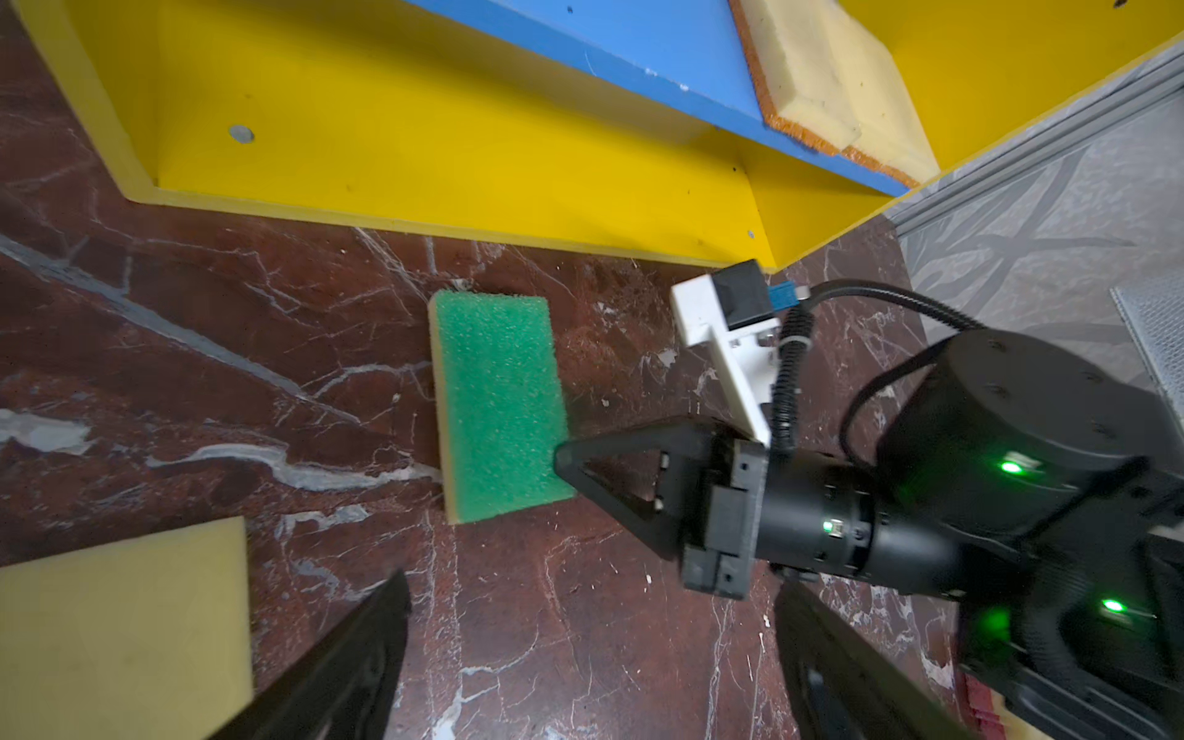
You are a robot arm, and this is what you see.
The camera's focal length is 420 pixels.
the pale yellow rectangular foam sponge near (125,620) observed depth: 14.5 cm
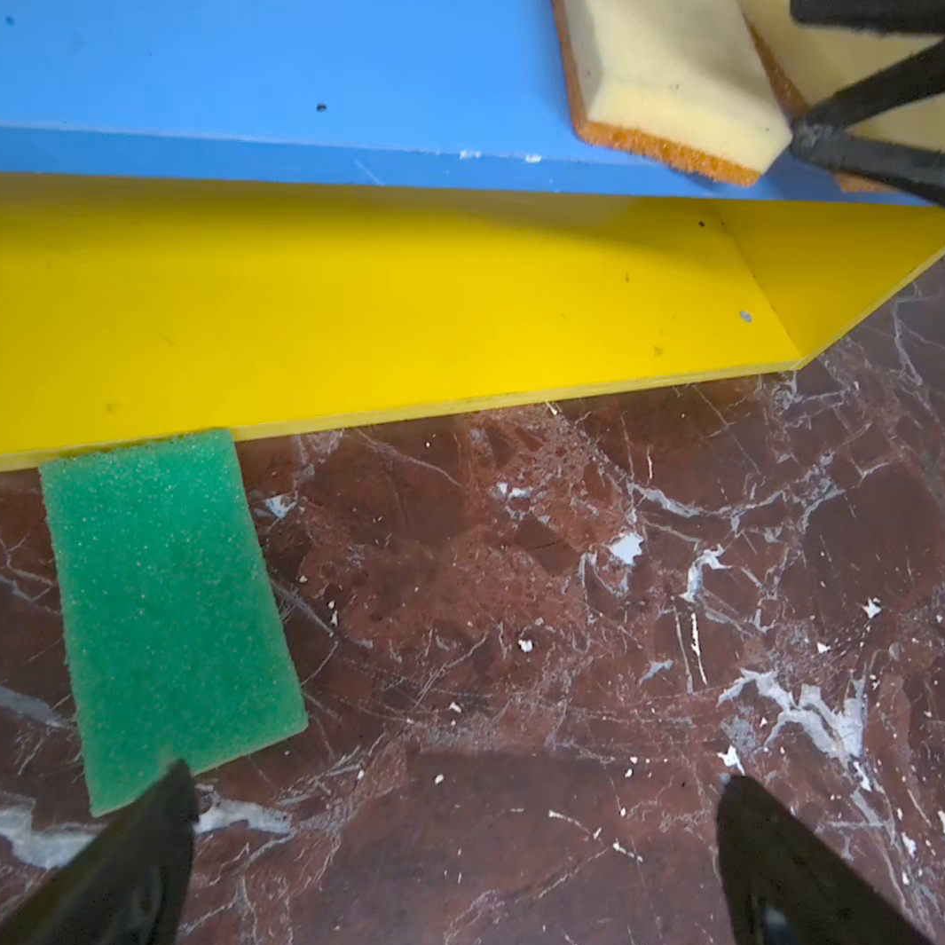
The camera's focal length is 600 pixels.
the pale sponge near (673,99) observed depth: 18.5 cm
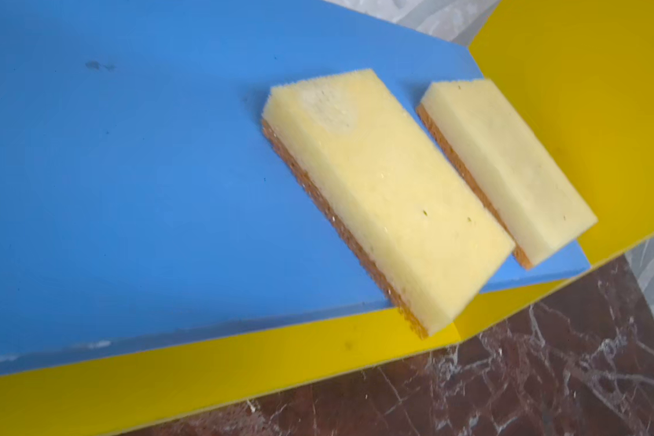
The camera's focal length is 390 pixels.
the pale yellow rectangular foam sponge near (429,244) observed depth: 16.3 cm
